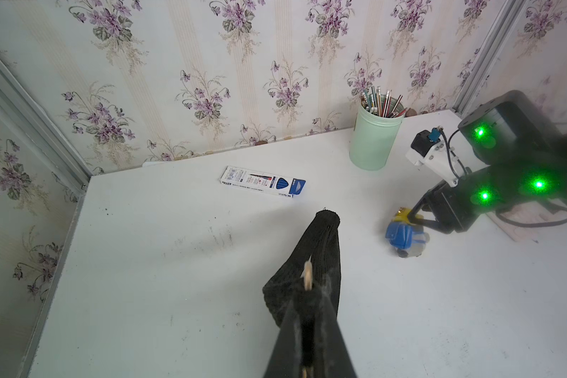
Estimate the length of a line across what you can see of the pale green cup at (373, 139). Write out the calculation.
Actual span ≈ 9.9 cm
Edges: (352, 134), (392, 145)
Span in the image = √((392 - 352)² + (145 - 134)²) = 41 px
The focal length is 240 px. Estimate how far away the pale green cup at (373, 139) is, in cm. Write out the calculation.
Depth = focal length × actual span / span in the image = 240 × 9.9 / 41 = 58.0 cm
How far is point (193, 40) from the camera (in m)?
0.502
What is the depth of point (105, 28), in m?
0.446
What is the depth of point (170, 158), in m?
0.648
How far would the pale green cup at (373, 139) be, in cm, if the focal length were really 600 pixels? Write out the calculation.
Depth = focal length × actual span / span in the image = 600 × 9.9 / 41 = 144.9 cm
